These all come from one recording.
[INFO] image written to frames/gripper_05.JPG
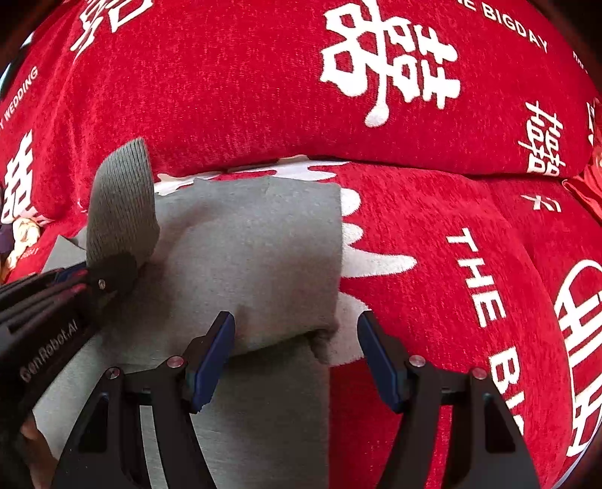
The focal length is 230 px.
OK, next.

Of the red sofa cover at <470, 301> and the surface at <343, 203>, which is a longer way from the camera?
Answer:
The surface at <343, 203>, it's more distant.
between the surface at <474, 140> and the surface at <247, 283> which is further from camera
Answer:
The surface at <474, 140> is farther.
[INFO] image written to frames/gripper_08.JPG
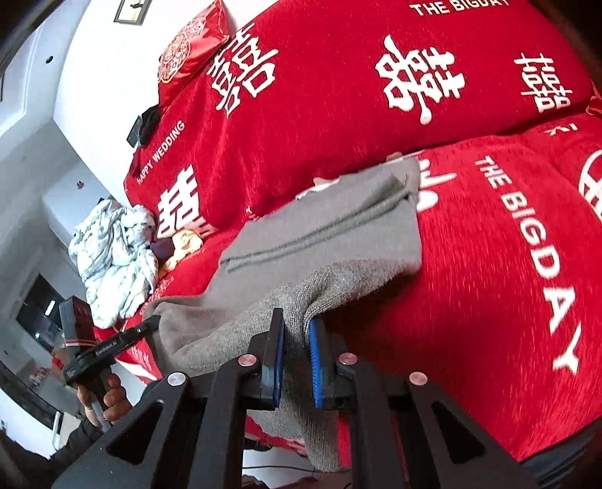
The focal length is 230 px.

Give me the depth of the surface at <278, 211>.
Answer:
About 58.2 cm from the camera.
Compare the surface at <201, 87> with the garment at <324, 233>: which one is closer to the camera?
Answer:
The garment at <324, 233>, I think.
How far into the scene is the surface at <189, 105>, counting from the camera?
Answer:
Close to 59.2 cm.
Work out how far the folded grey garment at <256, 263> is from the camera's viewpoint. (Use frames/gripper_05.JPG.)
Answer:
About 16.1 cm from the camera.
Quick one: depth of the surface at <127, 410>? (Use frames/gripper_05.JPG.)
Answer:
I'd estimate 5.2 cm.
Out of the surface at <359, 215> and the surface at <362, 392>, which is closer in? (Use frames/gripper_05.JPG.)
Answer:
The surface at <362, 392> is in front.
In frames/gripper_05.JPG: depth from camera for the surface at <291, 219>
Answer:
The depth is 19.2 cm.
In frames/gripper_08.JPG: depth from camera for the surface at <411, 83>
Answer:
The camera is 32.2 cm from the surface at <411, 83>.
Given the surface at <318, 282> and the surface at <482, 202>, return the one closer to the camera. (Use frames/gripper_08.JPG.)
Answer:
The surface at <318, 282>, it seems.
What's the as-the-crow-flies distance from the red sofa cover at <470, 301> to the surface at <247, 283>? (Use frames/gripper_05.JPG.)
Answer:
My estimate is 16.8 cm.
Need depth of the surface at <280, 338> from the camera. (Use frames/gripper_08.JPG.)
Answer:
Somewhere near 9.2 cm.
